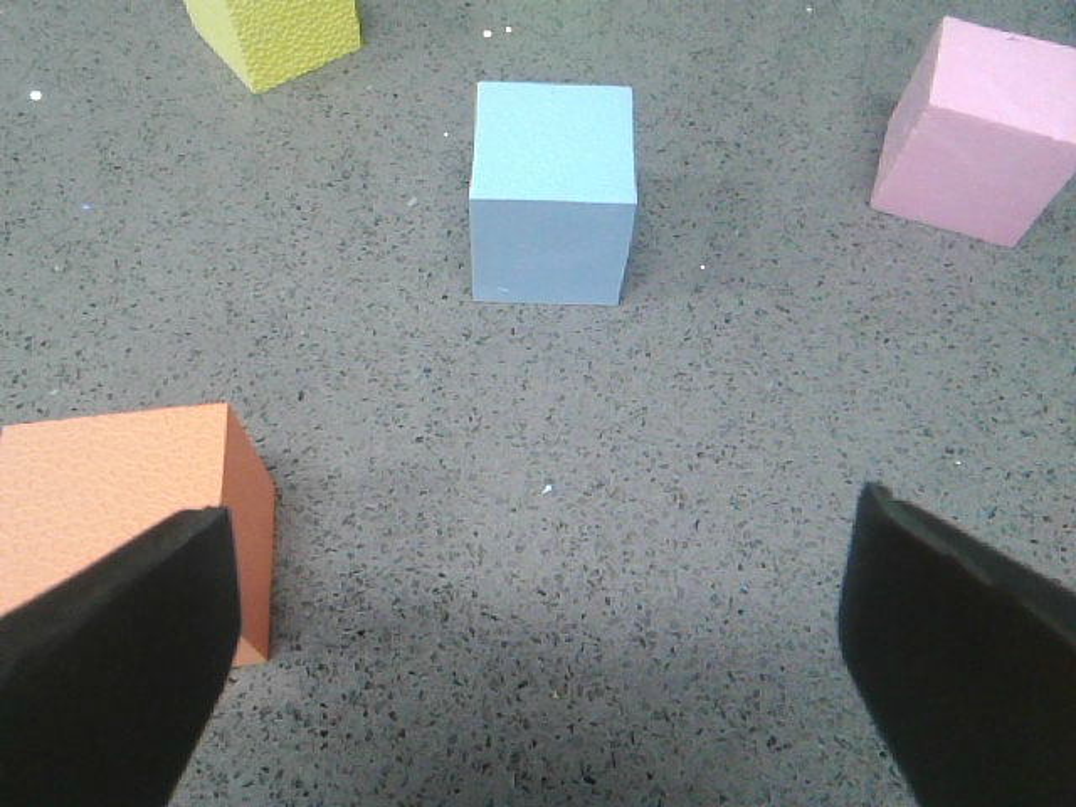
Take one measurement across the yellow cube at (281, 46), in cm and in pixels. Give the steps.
True size ≈ 6.9 cm
Edge pixels: (210, 46), (358, 46)
Size in pixels = 358 − 210 = 148 px
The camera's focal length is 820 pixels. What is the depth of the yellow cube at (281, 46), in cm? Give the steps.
Depth = focal length × true size ÷ size in pixels = 820 × 6.9 ÷ 148 = 38.2 cm
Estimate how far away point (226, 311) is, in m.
0.33
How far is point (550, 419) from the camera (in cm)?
30.8
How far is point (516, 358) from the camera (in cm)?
32.1
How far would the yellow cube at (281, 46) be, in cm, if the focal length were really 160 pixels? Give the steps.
Depth = focal length × true size ÷ size in pixels = 160 × 6.9 ÷ 148 = 7.5 cm
